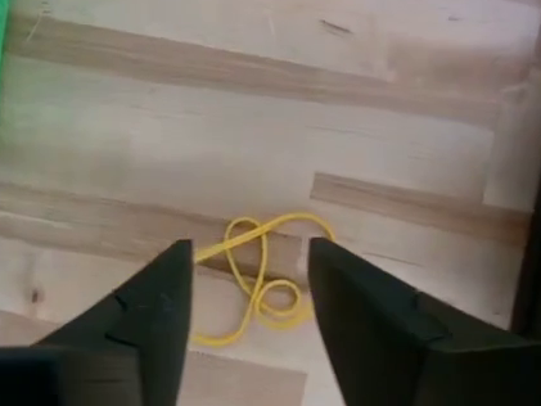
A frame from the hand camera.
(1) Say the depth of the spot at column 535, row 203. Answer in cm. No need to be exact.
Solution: 19
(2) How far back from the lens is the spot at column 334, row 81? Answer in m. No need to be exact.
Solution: 0.18
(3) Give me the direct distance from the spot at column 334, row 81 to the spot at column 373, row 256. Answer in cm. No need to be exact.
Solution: 8
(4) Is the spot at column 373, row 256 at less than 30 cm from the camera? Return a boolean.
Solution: true
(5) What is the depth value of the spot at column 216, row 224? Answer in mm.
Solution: 182
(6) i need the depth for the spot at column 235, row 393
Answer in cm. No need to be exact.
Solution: 19
